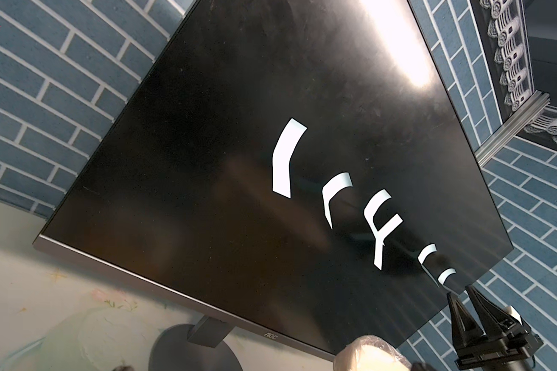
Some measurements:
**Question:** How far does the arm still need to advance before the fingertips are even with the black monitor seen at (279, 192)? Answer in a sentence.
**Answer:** The approach-axis offset between the TCP and the black monitor is 0.210 m.

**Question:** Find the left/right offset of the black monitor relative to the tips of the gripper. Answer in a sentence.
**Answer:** The lateral move that lines the hand up with the black monitor is 0.008 m right.

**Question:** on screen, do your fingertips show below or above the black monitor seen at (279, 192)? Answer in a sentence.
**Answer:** The fingertips appear below the black monitor seen at (279, 192) in the picture.

